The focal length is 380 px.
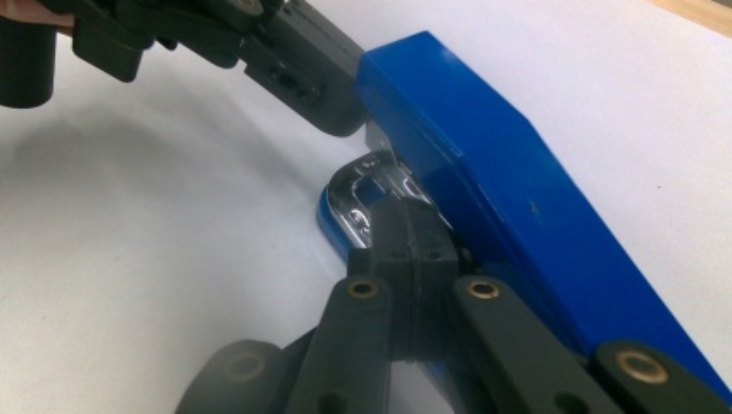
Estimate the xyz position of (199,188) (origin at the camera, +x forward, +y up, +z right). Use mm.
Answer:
(145, 7, -64)

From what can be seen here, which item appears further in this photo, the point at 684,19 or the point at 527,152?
the point at 684,19

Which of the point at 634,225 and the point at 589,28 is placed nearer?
the point at 634,225

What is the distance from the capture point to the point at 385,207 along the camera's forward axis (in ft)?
0.30

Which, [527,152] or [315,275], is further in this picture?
[315,275]

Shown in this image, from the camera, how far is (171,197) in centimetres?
14.2

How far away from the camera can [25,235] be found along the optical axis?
13.1cm

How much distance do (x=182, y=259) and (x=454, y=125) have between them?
0.10 meters

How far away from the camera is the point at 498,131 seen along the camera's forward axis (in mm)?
86

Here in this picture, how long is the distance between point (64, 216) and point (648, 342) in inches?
6.91

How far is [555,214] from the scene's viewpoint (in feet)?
0.26

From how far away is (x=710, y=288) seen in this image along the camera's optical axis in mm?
126

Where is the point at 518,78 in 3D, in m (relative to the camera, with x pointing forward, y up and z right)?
(0.191, 0.065, 0.078)

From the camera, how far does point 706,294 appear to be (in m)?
0.12

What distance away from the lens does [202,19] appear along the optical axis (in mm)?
92

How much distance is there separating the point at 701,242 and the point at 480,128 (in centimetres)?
11.3

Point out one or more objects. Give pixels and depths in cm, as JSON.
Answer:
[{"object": "stapler", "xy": [503, 173], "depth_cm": 8.2}]

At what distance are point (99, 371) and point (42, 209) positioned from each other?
7.1 cm
